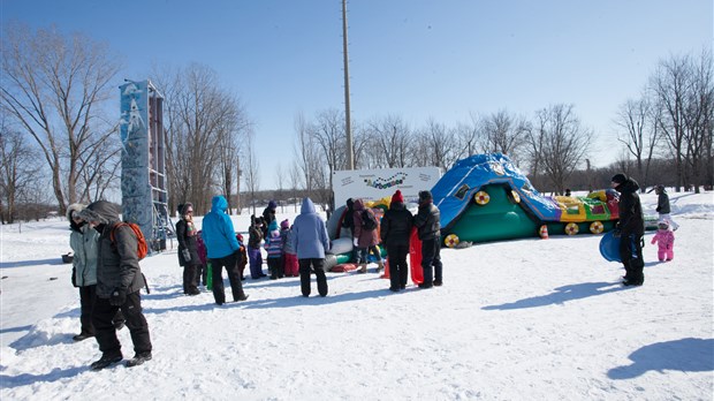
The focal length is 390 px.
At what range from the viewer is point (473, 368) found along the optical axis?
3.38 metres

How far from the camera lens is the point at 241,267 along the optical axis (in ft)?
22.5

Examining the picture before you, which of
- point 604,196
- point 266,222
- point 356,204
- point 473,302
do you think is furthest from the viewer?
point 604,196

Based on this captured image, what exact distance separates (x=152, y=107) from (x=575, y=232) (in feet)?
48.7

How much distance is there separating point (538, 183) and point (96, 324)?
5038 centimetres

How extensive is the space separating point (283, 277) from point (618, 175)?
630cm

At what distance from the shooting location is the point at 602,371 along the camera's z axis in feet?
10.5

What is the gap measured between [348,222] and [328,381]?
5001 mm

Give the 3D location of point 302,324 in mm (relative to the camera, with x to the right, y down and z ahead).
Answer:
(-684, 1549, 4832)

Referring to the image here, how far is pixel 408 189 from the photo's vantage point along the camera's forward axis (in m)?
18.5

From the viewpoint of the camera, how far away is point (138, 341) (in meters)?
3.89

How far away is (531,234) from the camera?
11.3 m

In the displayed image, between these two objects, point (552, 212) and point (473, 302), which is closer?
point (473, 302)

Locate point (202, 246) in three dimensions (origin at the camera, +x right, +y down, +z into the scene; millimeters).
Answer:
(-3011, 884, 7508)

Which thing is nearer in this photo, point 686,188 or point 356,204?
point 356,204

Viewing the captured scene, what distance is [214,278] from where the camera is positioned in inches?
235

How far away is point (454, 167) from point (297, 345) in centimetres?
871

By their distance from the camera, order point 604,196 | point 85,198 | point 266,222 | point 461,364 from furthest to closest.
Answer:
point 85,198 → point 604,196 → point 266,222 → point 461,364

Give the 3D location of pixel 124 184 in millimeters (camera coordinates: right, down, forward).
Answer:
(-7905, -530, 13156)

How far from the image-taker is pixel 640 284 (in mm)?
5707

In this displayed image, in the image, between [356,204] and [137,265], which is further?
[356,204]

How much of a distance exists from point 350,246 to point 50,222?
32.5m

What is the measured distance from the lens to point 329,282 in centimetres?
718
